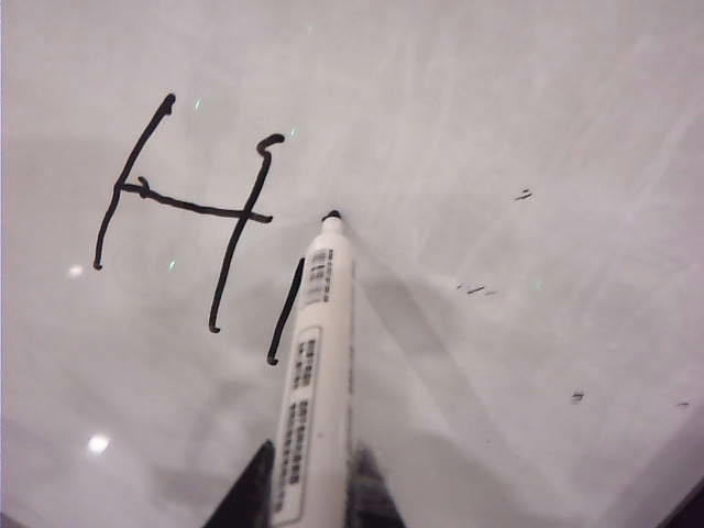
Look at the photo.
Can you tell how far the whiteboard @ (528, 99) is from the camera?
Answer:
14.3 centimetres
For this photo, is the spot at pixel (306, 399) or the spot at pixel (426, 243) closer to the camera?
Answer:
the spot at pixel (306, 399)
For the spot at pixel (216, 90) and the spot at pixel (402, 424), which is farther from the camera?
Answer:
the spot at pixel (402, 424)
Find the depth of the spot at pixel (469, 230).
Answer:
15.9 centimetres
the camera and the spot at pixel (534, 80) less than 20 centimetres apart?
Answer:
yes
